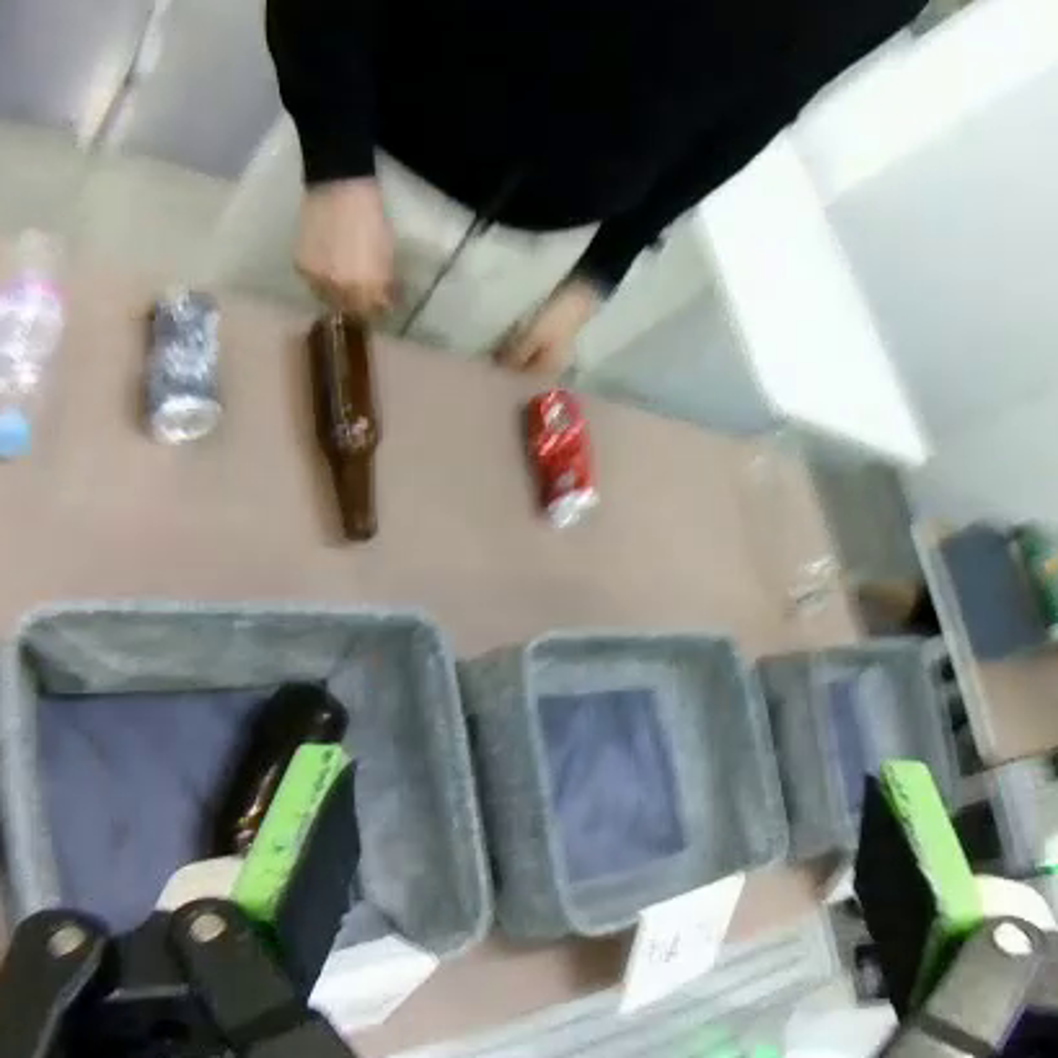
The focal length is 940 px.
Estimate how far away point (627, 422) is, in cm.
106.7
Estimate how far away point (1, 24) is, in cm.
154.9
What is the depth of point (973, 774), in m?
1.854
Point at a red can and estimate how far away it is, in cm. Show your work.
Position in the image: (557, 425)
Endpoints: (550, 391), (572, 524)
Size in the image = √((572 − 550)² + (524 − 391)²) = 135 px
Real size ≈ 13.5 cm
Distance = focal length × real size / size in the image = 940 × 13.5 / 135 = 94.0 cm
